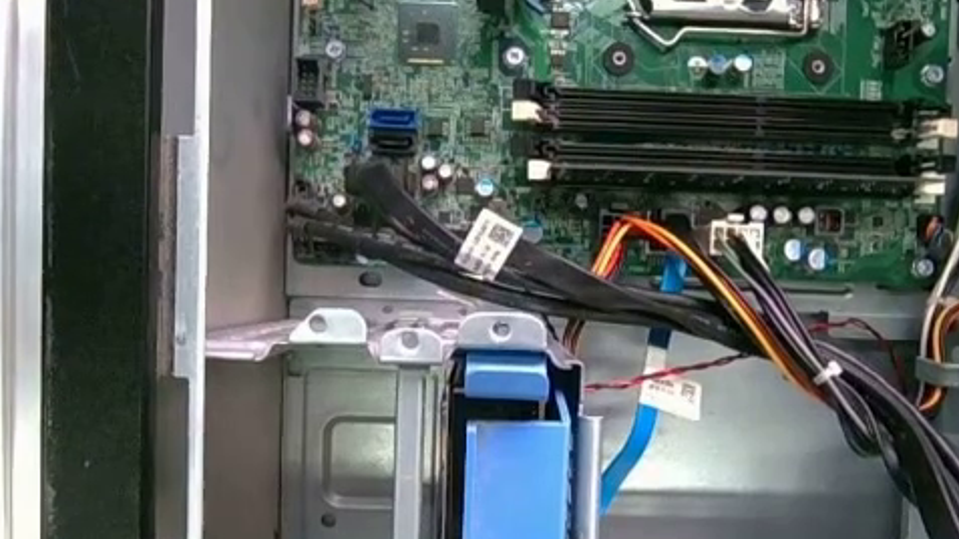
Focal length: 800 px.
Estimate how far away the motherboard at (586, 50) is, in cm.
29.9
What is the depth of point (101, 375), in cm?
14.0
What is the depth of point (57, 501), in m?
0.141
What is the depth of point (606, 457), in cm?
30.8
